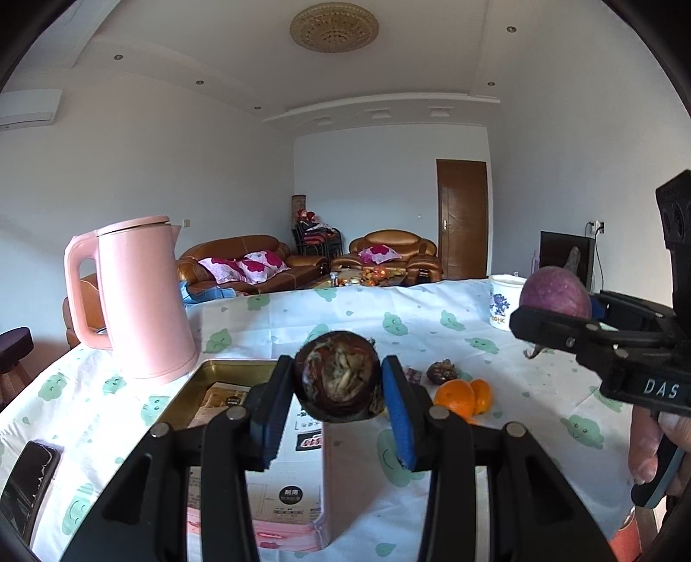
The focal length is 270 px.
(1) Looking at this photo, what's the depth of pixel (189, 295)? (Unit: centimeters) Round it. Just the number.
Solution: 125
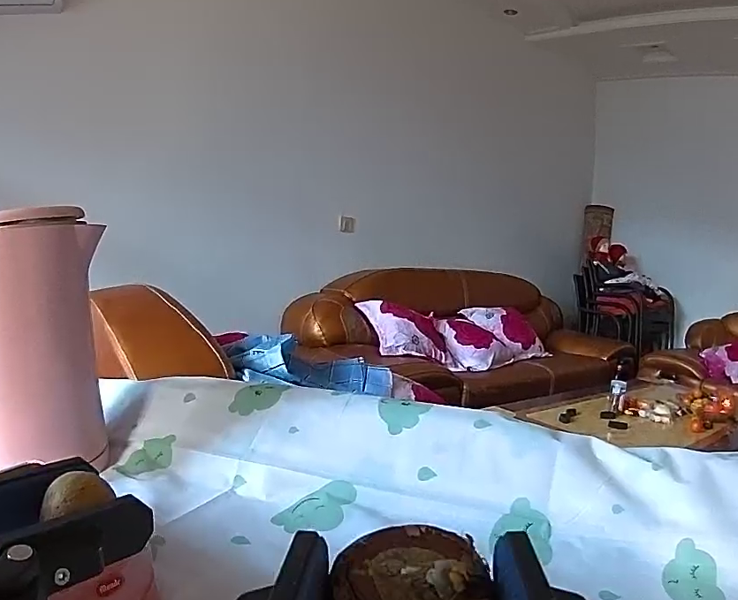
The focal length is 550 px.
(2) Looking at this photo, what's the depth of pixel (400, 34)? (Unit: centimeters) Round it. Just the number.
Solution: 322
